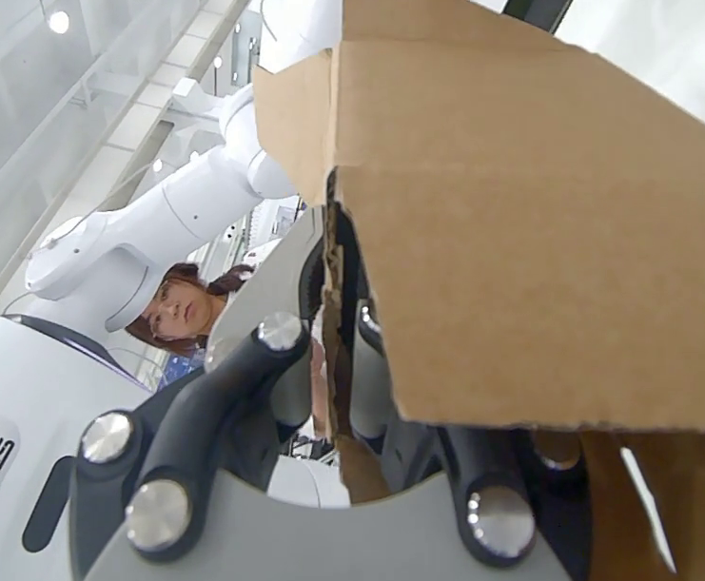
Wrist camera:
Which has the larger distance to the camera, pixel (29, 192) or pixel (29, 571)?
pixel (29, 192)

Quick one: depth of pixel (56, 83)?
4.44 metres

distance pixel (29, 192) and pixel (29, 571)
5.33 metres

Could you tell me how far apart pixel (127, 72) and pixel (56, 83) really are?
0.99 metres

